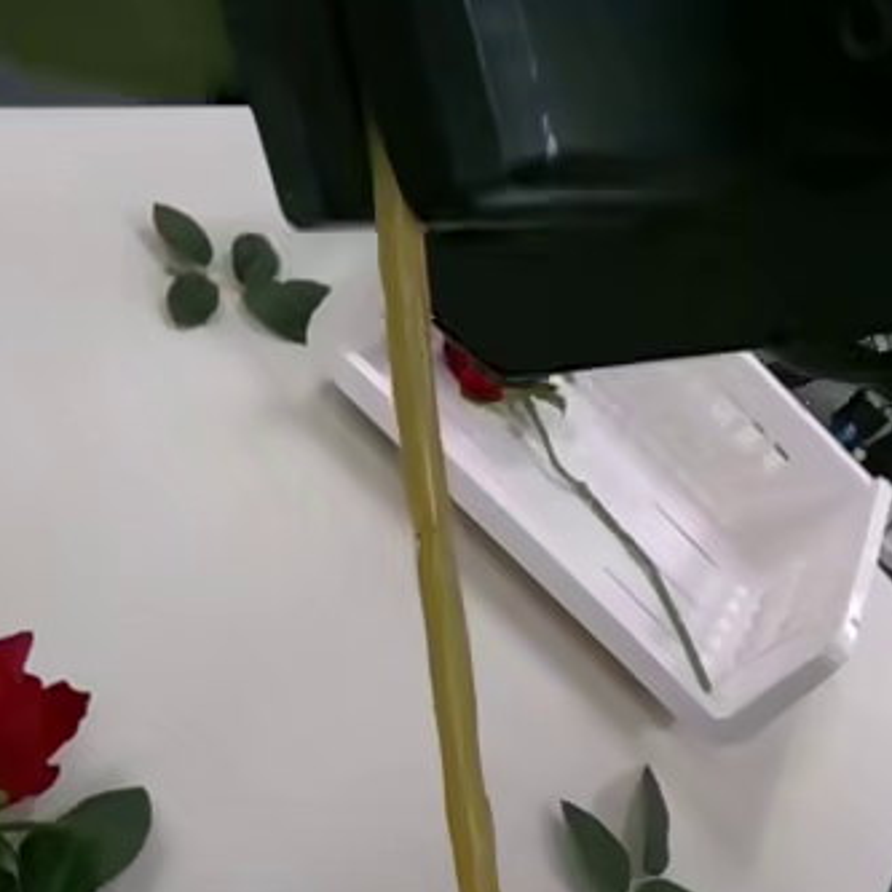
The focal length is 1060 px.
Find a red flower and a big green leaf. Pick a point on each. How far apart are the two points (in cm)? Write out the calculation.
Red flower: pixel (1, 727), depth: about 34.6 cm
Big green leaf: pixel (57, 869), depth: about 37.0 cm
Offset in the image plane: about 5.5 cm
Depth offset = 37.0 - 34.6 = 2.4 cm
Distance = sqrt(offset in the image plane^2 + depth offset^2) = sqrt(5.5^2 + 2.4^2) = 6.0 cm
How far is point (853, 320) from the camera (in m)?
0.112
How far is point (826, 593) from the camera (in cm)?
72.5
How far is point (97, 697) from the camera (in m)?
0.441
